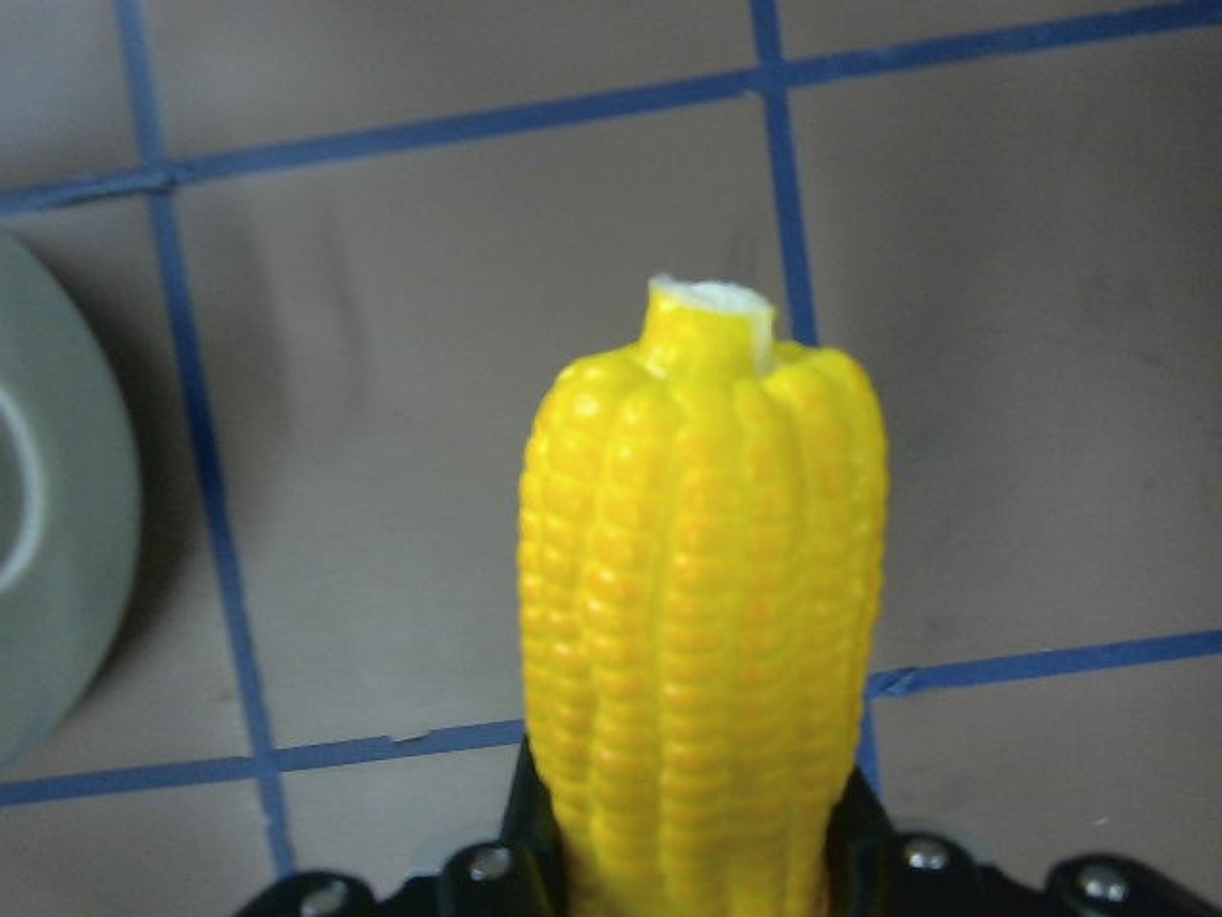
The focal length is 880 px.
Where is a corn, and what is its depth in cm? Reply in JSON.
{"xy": [707, 476], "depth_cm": 9.9}
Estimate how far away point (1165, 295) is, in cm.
32.0
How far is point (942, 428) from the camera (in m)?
0.327
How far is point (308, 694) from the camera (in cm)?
34.2
